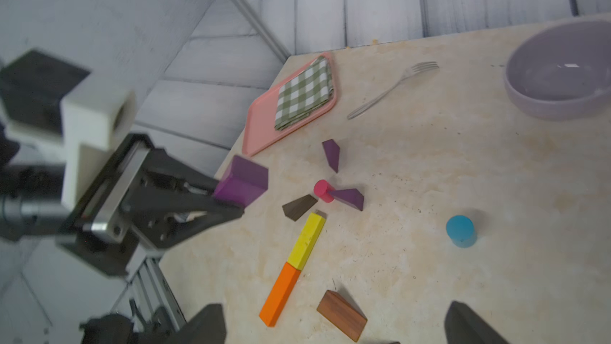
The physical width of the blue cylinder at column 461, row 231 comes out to 0.028m.
